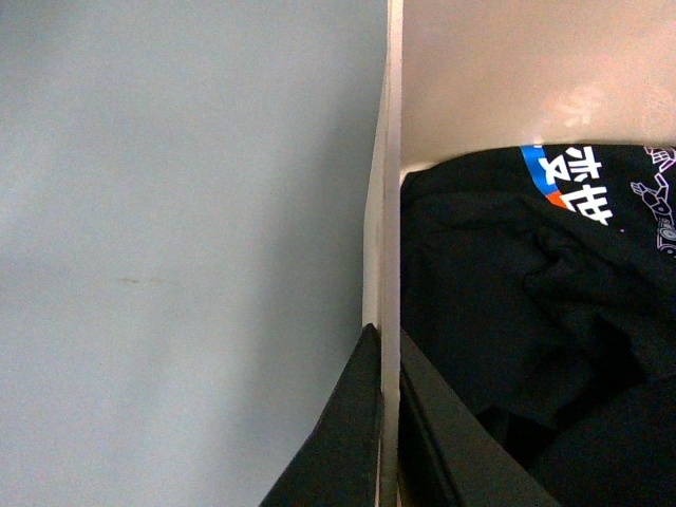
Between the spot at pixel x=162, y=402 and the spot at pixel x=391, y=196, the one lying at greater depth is the spot at pixel x=162, y=402.
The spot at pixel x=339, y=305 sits 31 centimeters from the camera.
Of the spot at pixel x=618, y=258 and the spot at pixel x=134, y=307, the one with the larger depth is the spot at pixel x=134, y=307.
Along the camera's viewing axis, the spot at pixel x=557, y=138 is 27 centimeters out.
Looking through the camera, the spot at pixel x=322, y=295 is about 31 centimeters away.
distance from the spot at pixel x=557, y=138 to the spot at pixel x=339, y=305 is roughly 18 centimeters
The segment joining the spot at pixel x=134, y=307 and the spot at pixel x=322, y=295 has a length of 14 centimeters.
